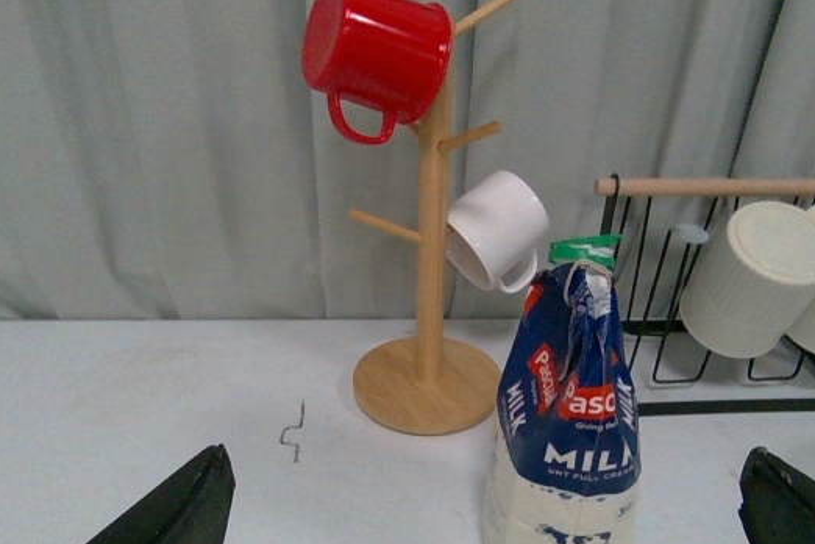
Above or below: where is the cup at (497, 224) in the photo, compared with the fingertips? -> above
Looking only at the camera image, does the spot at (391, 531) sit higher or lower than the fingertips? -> lower
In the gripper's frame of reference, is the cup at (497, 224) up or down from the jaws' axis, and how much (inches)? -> 3.7 down
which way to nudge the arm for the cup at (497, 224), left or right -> right
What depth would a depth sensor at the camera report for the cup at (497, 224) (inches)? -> 17.7
